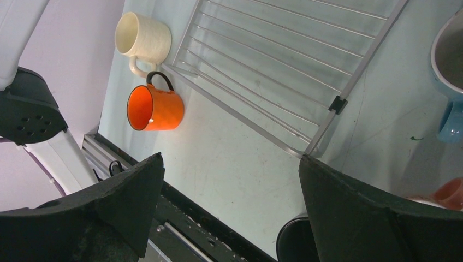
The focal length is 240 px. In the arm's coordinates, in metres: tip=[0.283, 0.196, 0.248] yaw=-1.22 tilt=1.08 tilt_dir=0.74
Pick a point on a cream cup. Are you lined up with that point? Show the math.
Cream cup: at (143, 37)
Going straight down, the gripper lands at: (326, 150)
Offset right in the picture ≈ -0.338 m
Offset up in the picture ≈ 0.230 m
Picture right, in the arm's axes = (cos(yaw), sin(yaw)) = (cos(-1.22), sin(-1.22)) = (0.344, -0.939)
Picture up, in the arm's axes = (-sin(yaw), cos(yaw)) = (0.939, 0.344)
Move = offset right * picture right + offset up * picture up = -0.338 * (0.344, -0.939) + 0.230 * (0.939, 0.344) = (0.100, 0.397) m
New position = tip + move = (0.283, 0.196) + (0.100, 0.397) = (0.383, 0.593) m
Distance to move = sqrt(0.100^2 + 0.397^2) = 0.409 m
Lined up (within 0.02 m)? 0.409 >= 0.02, so no
